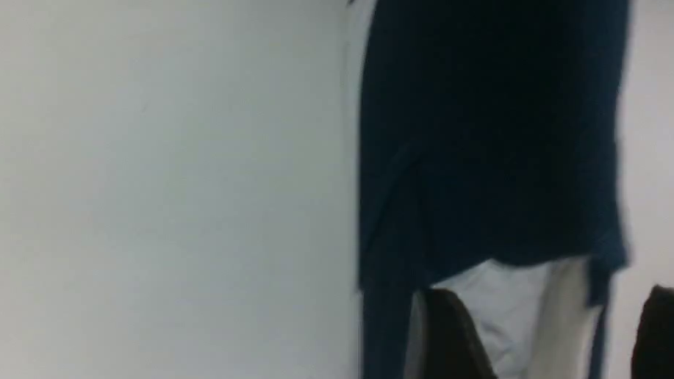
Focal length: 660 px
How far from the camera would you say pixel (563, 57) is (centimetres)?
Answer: 20.1 cm.
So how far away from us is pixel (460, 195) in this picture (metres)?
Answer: 0.206 m.
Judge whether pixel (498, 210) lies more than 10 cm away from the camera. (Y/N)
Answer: Y.
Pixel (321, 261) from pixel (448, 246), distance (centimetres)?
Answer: 7.2 cm.
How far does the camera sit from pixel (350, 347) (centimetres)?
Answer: 26.7 cm.
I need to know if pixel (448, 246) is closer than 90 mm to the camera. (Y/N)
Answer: N.
